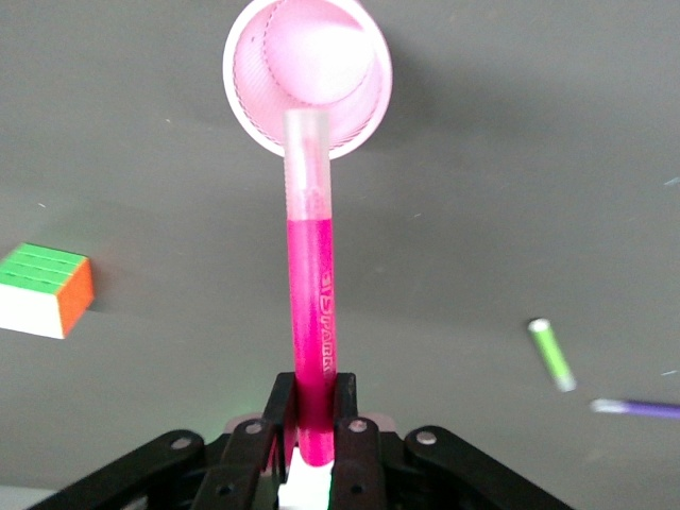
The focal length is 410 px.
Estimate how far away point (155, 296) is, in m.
0.45
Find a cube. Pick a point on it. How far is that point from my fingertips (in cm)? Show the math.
Where the fingertips would meet: pixel (317, 415), depth ≈ 16.4 cm
Cube: pixel (46, 289), depth ≈ 37.0 cm
Ahead = object depth − fingertip depth = 37.0 − 16.4 = 20.6 cm
Right of the fingertips ≈ -25.9 cm
Down from the fingertips ≈ -3.5 cm
Total distance = √(ahead² + right² + down²) = √(20.6² + (-25.9)² + (-3.5)²) = 33.3 cm
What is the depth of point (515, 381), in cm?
52.0
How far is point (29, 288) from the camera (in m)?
0.37
